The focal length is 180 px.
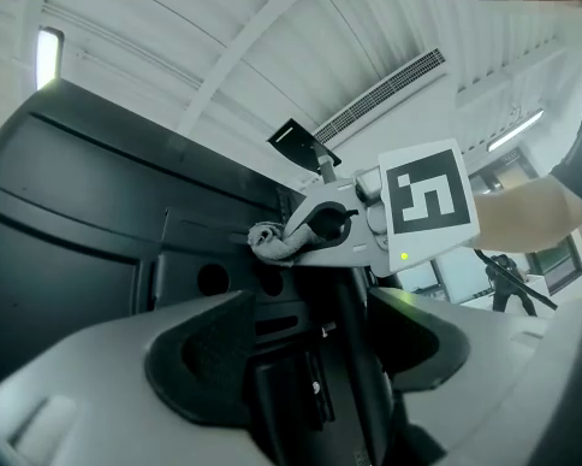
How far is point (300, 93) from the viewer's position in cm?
125.4

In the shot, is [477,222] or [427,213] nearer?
[477,222]

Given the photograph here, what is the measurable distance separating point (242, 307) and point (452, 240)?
0.122 meters

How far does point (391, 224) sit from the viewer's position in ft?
0.391

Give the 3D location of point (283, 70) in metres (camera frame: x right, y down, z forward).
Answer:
(-0.093, -1.223, 1.056)

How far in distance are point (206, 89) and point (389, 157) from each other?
5.078 feet

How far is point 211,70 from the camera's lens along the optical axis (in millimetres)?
970

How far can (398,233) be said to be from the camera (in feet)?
0.374

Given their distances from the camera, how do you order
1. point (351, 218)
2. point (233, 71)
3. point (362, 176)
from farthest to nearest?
point (233, 71)
point (351, 218)
point (362, 176)

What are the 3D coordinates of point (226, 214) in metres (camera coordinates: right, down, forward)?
(-0.108, -0.028, 0.299)

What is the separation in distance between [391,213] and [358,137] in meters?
1.649

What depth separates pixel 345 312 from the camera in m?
0.228

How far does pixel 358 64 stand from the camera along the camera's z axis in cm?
101.1

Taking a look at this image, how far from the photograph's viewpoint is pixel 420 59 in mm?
760

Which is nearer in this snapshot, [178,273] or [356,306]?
[178,273]

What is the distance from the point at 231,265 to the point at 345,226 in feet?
0.392

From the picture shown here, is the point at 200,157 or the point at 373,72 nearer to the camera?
the point at 200,157

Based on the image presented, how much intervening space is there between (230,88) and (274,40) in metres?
0.512

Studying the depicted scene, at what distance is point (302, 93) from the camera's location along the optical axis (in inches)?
49.40

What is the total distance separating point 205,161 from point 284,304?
287 millimetres

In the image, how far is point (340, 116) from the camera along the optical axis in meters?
1.276

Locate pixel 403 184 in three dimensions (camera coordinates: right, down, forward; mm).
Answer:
(81, -33, 112)

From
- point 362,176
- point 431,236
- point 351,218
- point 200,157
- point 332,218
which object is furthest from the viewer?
point 200,157
